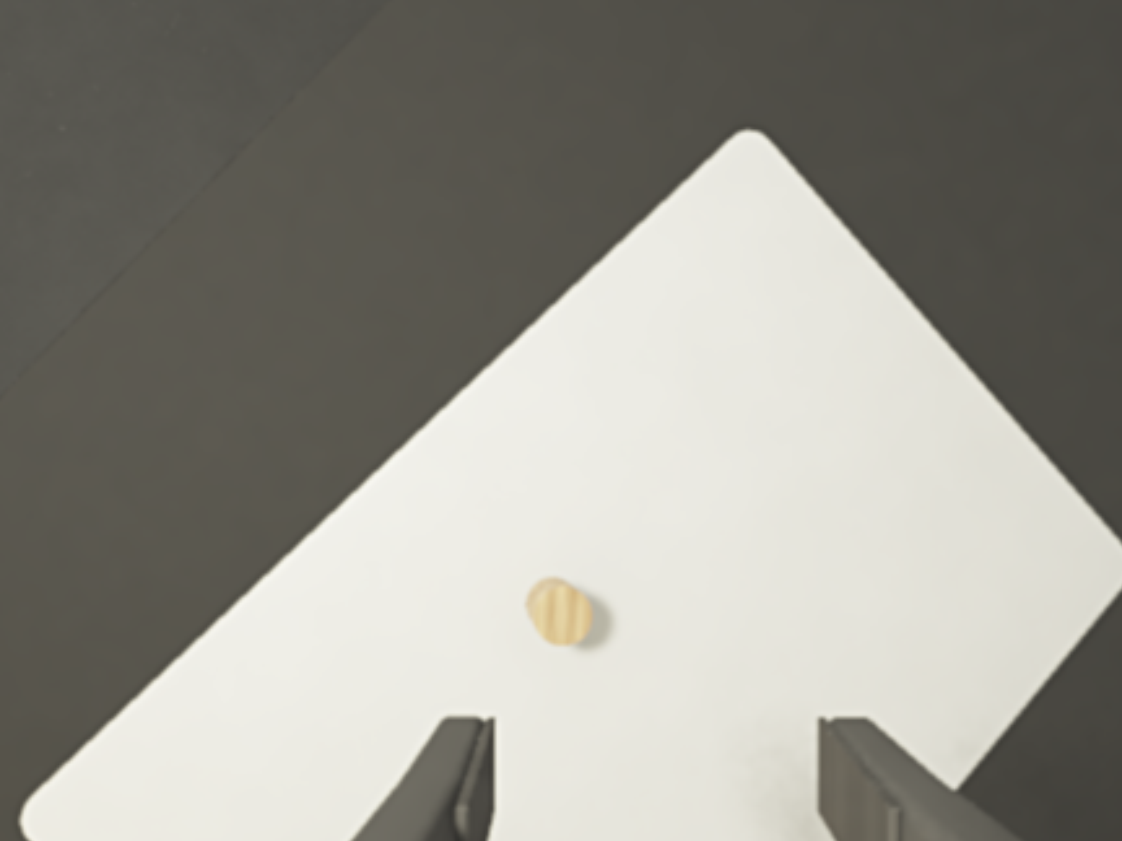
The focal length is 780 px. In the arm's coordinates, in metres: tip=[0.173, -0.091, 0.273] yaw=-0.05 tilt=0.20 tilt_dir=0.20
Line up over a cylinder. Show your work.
Cylinder: pixel (559, 611)
Spot straight below the gripper: (513, 570)
Gap right in the image ≈ 0.019 m
Gap up in the image ≈ -0.015 m
Image right, in the arm's axes = (cos(yaw), sin(yaw)) = (cos(-0.05), sin(-0.05)) = (0.999, -0.050)
Image up, in the arm's axes = (-sin(yaw), cos(yaw)) = (0.050, 0.999)
Move = gap right · image right + gap up · image up = 0.019 · (0.999, -0.050) + (-0.015) · (0.050, 0.999) = (0.018, -0.016) m
Goal = tip + move = (0.173, -0.091) + (0.018, -0.016) = (0.191, -0.107) m
Length of the move = √(0.018² + (-0.016)²) = 0.024 m
Lined up already (within 0.02 m)? 0.024 ≥ 0.02, so no
